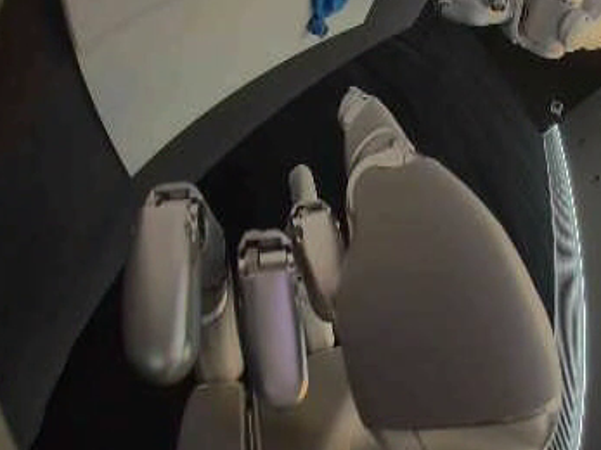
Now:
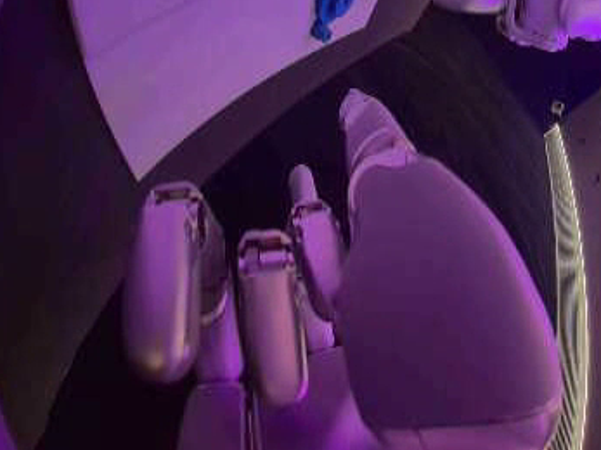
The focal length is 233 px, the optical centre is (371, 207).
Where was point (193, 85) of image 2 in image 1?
[186, 80]
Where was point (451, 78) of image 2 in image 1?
[449, 77]
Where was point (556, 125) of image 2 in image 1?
[555, 125]
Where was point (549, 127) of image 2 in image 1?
[548, 126]
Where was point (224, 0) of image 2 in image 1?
out of view
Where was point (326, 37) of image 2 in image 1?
[323, 32]
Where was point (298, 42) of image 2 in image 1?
[295, 37]
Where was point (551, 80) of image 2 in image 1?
[550, 79]
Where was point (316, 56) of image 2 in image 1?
[312, 52]
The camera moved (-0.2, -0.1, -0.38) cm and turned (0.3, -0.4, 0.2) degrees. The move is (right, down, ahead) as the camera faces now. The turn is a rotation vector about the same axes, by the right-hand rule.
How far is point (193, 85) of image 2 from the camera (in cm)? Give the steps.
Match in image 1: (186, 80)
Lens distortion: too large to triangulate
Estimated depth ≈ 14.3 cm
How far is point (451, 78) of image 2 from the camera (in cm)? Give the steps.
Match in image 1: (449, 77)
Lens distortion: too large to triangulate
Estimated depth ≈ 149.7 cm
